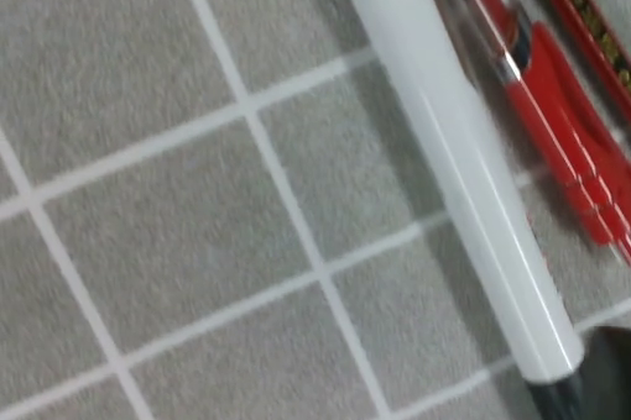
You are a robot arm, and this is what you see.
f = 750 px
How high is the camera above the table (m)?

About 0.165 m.

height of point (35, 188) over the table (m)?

About 0.000 m.

